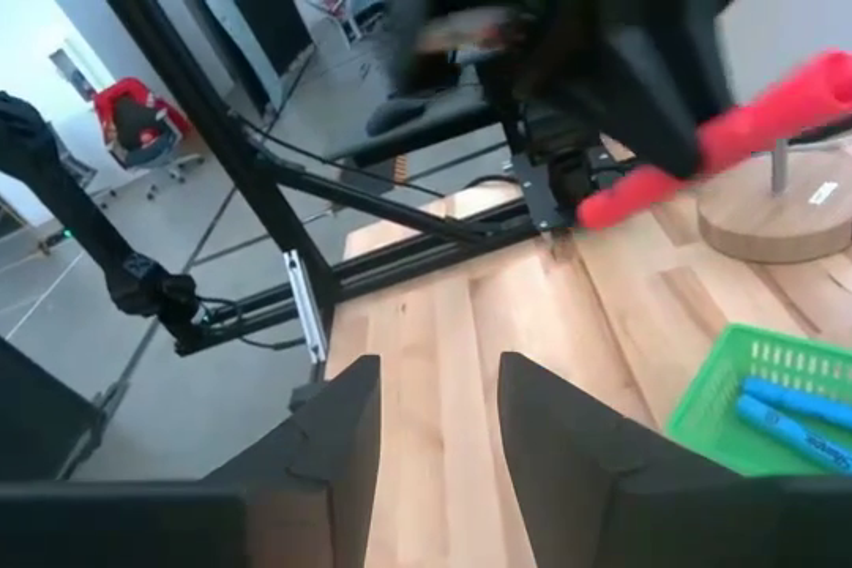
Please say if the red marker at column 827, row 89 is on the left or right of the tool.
right
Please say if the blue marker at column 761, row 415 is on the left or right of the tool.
right
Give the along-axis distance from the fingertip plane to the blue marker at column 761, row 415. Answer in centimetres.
21.5 cm
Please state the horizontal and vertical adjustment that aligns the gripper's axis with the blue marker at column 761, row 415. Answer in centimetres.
right: 25.6 cm / down: 16.0 cm
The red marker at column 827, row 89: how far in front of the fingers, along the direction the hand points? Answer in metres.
0.055 m
